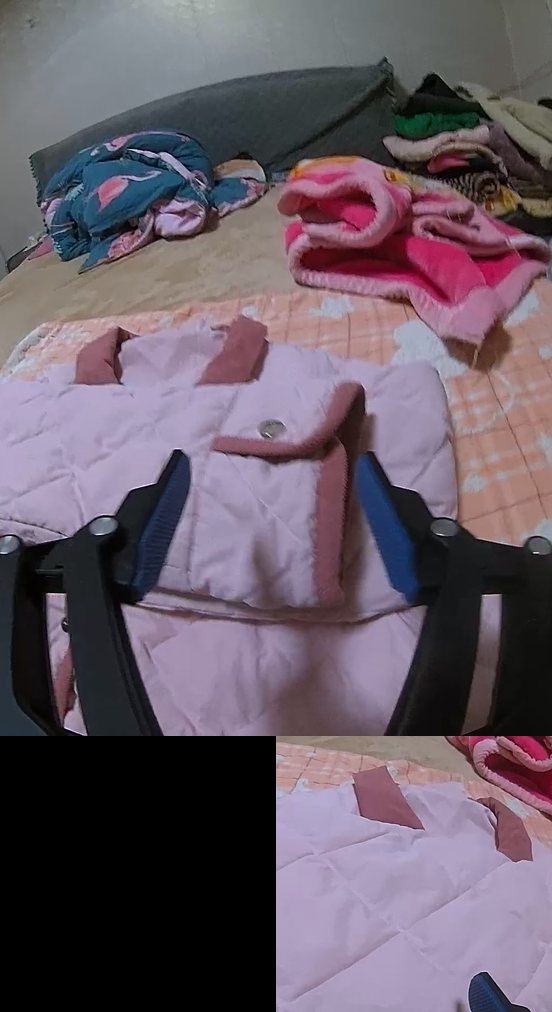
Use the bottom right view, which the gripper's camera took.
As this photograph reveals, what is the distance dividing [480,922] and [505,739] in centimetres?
48.0

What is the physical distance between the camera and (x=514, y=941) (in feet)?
0.605

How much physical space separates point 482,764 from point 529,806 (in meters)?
0.126

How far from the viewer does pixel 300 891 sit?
0.514 ft

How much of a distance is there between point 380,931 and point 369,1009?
4.6 centimetres

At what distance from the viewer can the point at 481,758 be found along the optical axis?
1.794 ft

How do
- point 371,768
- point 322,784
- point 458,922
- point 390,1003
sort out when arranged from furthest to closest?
point 371,768 → point 322,784 → point 458,922 → point 390,1003

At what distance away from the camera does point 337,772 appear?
39.1 centimetres

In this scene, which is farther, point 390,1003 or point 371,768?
point 371,768

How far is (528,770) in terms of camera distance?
58.6cm

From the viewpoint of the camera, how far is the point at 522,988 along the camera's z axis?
16.1 centimetres

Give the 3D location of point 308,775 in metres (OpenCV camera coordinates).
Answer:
(-0.142, -0.141, 0.366)

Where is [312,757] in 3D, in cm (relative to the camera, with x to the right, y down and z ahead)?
(-14.9, -18.6, 40.2)

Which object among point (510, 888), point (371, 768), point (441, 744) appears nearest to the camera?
point (510, 888)

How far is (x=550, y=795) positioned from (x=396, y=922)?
0.567 metres

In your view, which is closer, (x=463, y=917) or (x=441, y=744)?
(x=463, y=917)

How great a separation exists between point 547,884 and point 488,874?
0.066m

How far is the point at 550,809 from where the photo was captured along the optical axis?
0.542 metres

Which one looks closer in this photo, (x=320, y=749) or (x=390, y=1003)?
(x=390, y=1003)

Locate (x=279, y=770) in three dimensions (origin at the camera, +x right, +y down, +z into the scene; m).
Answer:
(-0.182, -0.150, 0.355)

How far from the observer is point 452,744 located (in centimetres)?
63.9

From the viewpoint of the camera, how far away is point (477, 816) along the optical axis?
14.56 inches

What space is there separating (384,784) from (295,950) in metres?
0.223
